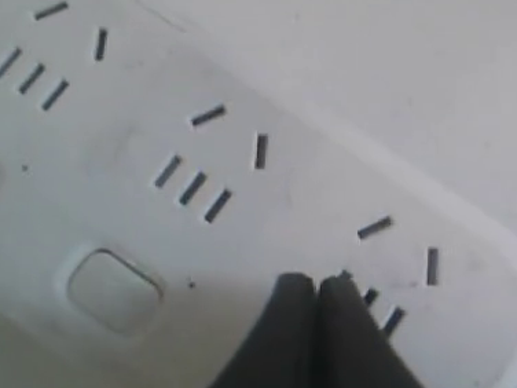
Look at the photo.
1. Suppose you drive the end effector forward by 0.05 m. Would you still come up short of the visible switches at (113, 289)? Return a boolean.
false
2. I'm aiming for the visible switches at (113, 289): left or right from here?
left
